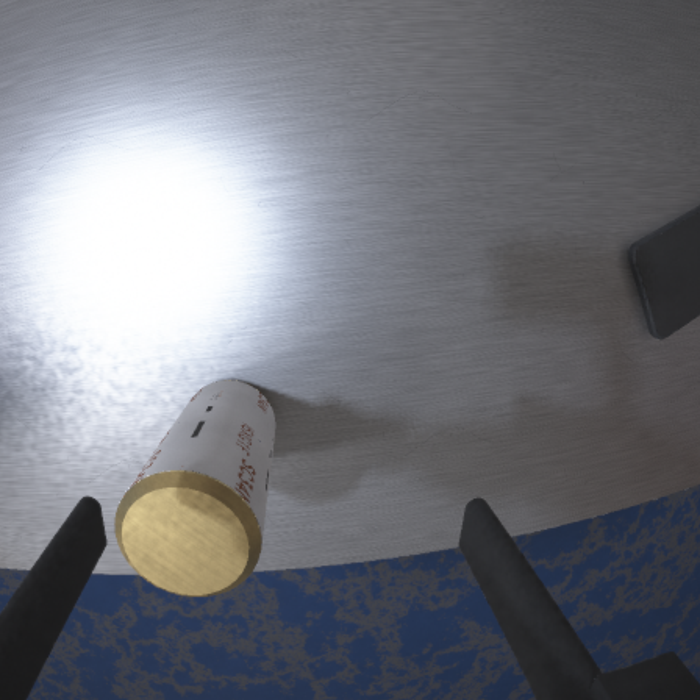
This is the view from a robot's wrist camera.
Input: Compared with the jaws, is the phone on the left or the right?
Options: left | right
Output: right
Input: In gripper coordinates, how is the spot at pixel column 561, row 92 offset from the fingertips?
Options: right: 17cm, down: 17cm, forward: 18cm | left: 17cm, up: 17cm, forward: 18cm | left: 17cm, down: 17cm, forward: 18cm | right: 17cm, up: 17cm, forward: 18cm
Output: right: 17cm, up: 17cm, forward: 18cm
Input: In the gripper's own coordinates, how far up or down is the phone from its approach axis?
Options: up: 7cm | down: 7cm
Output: up: 7cm
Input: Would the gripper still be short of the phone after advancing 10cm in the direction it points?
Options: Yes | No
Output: Yes
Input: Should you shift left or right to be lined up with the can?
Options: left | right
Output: left
